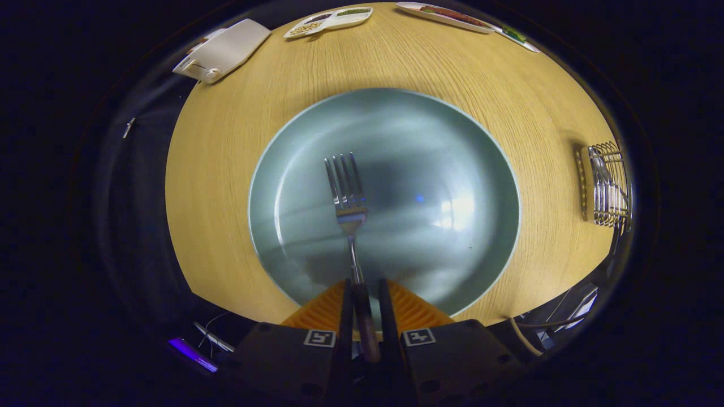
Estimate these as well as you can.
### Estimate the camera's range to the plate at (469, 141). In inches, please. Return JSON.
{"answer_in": 4.5}

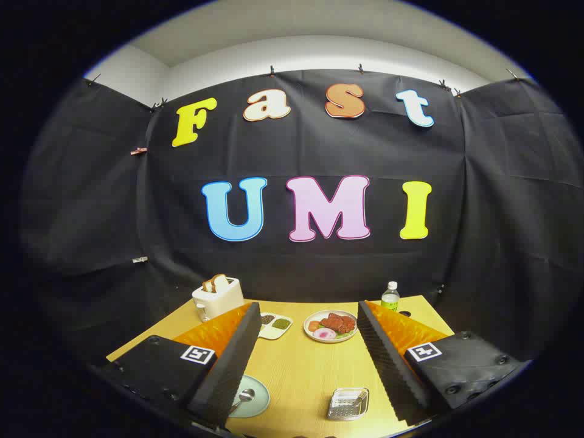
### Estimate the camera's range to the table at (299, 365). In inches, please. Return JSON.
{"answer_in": 17.1}

